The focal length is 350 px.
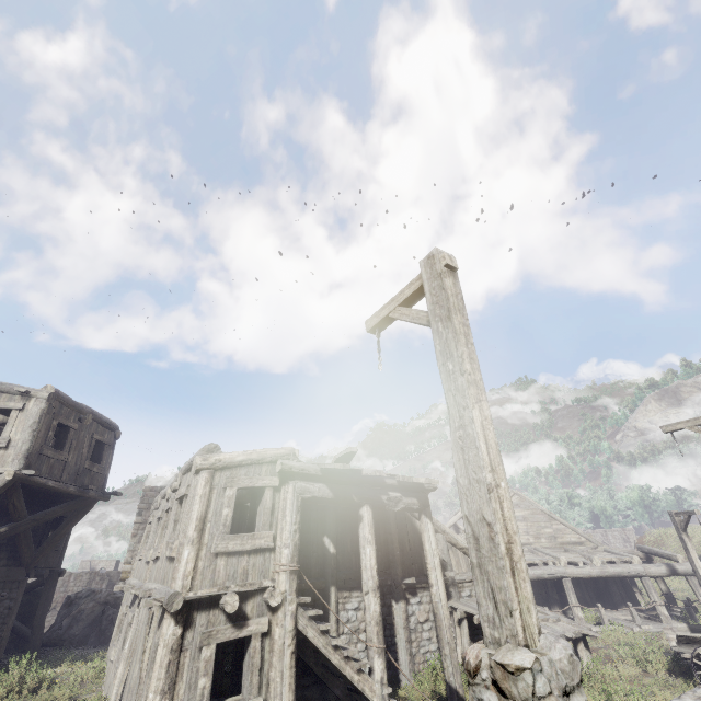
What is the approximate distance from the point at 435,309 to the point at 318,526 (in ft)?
30.9

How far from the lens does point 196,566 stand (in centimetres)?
715

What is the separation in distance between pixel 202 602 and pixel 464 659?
21.5ft

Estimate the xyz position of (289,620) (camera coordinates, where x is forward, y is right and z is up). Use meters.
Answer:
(7.37, -1.28, -5.68)

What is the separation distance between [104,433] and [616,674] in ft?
66.2

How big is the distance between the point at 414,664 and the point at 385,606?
1.75 meters

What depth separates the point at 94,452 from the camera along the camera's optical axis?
15203mm

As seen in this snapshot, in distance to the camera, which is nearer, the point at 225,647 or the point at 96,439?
the point at 225,647

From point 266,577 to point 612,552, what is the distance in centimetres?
2054

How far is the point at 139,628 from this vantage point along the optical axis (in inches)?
336

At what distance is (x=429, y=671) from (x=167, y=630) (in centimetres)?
760

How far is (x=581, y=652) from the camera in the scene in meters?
10.5

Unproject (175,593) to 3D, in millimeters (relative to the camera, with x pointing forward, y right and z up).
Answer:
(6512, -3246, -4507)

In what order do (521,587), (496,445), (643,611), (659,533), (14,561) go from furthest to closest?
(659,533)
(643,611)
(14,561)
(496,445)
(521,587)

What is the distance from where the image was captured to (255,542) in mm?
7895

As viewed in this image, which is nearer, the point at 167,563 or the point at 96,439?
the point at 167,563

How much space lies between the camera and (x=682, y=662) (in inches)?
457

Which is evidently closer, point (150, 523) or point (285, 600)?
point (285, 600)

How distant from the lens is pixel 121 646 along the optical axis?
10.5 metres

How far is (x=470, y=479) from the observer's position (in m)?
2.85

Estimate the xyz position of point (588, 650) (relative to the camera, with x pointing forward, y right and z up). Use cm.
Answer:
(1066, 725, -911)

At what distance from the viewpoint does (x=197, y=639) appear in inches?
261

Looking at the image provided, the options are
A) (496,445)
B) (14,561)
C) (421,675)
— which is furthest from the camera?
(14,561)
